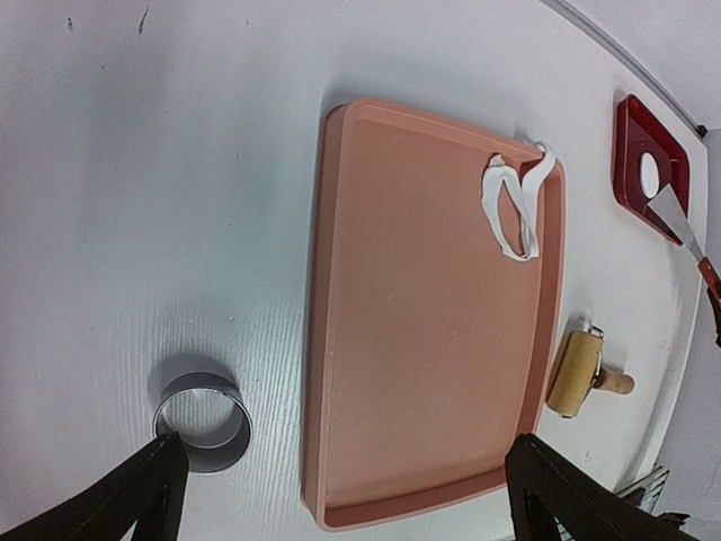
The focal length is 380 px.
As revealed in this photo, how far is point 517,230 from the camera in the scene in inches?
12.94

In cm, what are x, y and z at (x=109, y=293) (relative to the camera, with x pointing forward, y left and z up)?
(23.6, 17.1, -2.1)

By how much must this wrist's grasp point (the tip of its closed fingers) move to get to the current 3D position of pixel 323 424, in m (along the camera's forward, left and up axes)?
(0.165, 0.020, -0.063)

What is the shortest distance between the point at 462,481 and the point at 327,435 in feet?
0.577

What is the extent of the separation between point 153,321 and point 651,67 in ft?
2.562

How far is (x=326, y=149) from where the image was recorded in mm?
270

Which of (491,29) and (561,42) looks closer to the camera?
(491,29)

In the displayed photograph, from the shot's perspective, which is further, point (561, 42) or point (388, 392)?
point (561, 42)

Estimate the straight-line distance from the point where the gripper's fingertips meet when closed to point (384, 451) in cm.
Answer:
23.5

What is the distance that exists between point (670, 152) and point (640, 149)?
119mm

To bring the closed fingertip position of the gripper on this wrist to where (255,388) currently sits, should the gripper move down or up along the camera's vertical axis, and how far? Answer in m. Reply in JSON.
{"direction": "down", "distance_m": 0.043}

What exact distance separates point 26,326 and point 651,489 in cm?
107.6

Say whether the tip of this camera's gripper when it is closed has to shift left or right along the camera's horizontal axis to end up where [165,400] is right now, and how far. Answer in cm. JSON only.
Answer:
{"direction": "left", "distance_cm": 12.2}

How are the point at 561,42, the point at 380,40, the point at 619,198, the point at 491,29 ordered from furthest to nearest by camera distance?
the point at 619,198, the point at 561,42, the point at 491,29, the point at 380,40

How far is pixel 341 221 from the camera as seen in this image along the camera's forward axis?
252 mm

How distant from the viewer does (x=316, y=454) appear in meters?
0.269

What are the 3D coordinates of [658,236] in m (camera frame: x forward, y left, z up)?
(0.462, -0.476, 0.042)

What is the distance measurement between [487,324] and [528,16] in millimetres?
347

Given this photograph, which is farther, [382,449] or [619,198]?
[619,198]

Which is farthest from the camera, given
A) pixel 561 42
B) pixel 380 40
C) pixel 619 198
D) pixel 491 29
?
pixel 619 198

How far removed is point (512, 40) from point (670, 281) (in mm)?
479

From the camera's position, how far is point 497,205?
12.46 inches

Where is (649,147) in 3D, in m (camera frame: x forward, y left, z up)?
(0.438, -0.449, 0.175)

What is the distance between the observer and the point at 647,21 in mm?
361

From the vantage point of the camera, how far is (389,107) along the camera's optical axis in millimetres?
256

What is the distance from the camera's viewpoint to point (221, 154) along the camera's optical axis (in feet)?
0.838

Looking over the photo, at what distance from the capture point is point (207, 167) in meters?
0.253
